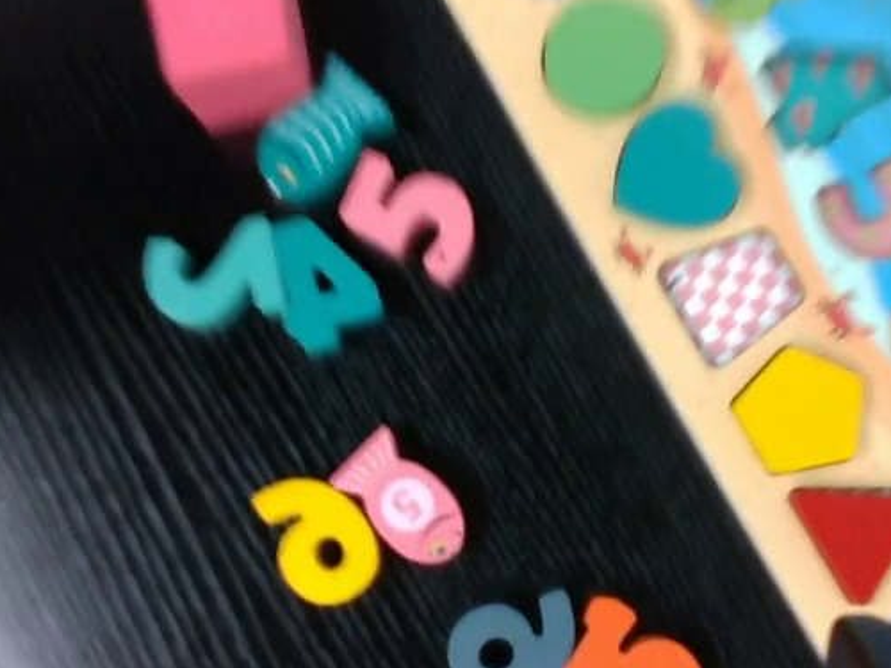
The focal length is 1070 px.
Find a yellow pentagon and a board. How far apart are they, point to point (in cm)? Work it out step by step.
Yellow pentagon: at (799, 412), depth ≈ 31.7 cm
Board: at (793, 187), depth ≈ 32.4 cm
Difference across the image ≈ 6.7 cm
Depth difference = 32.4 - 31.7 = 0.7 cm
Distance = √(difference across the image² + depth difference²) = √(6.7² + 0.7²) = 6.7 cm
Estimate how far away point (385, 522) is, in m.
0.31
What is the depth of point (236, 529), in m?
0.32
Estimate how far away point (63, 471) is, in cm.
32.2
